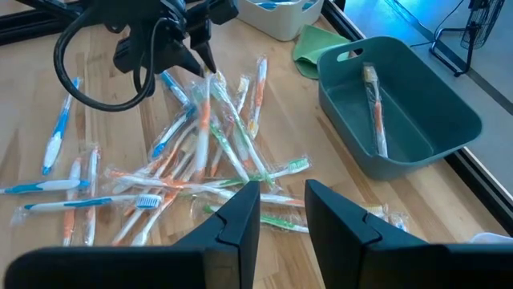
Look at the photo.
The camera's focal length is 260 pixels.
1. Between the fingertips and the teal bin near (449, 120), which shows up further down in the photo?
The fingertips are further down in the photo.
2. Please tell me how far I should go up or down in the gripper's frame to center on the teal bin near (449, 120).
Move the gripper 1.4 inches down.
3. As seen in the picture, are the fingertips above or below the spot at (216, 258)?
The fingertips appear above the spot at (216, 258) in the picture.
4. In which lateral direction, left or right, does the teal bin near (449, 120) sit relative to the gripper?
Right, no doubt.
